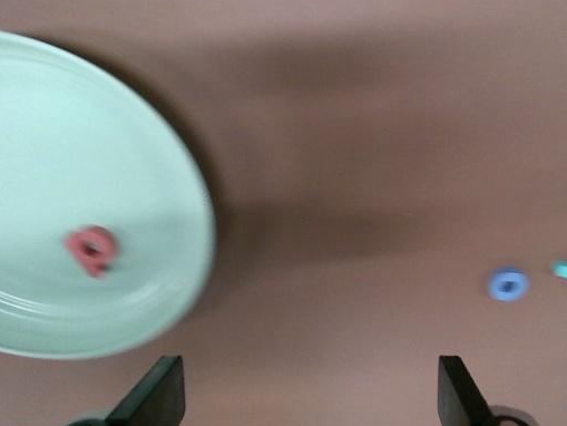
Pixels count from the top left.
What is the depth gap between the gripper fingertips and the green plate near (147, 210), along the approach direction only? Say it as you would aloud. Ten centimetres
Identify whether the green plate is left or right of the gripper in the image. Left
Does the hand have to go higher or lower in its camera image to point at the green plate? Up
